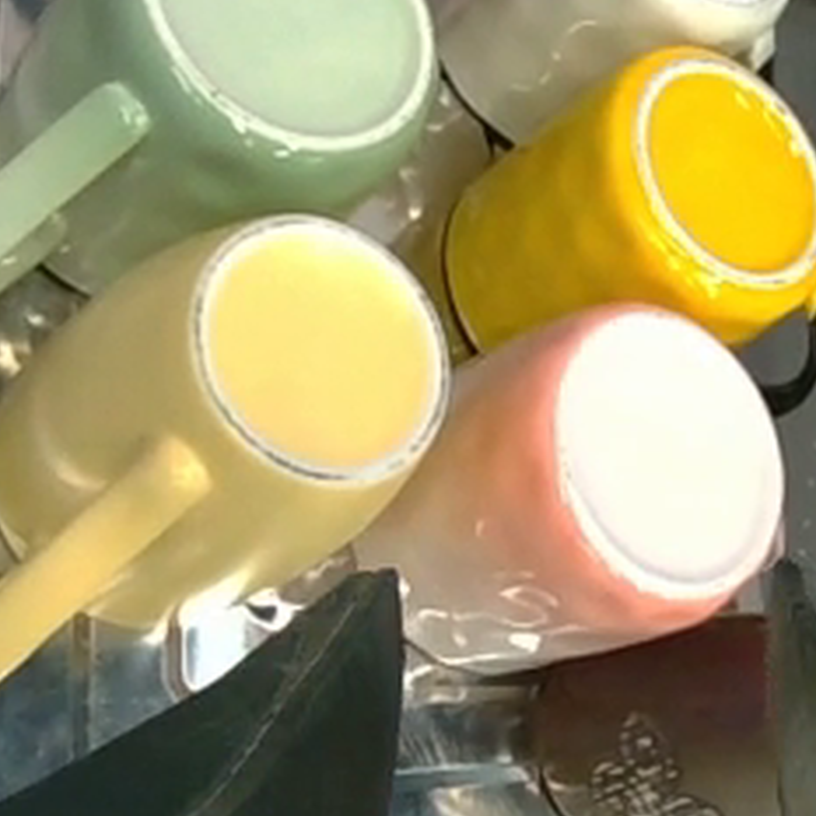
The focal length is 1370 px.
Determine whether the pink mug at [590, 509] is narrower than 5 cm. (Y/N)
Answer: N.
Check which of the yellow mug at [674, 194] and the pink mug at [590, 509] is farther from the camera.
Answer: The yellow mug is further away.
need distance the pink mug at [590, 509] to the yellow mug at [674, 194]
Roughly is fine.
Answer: I get 10 cm.
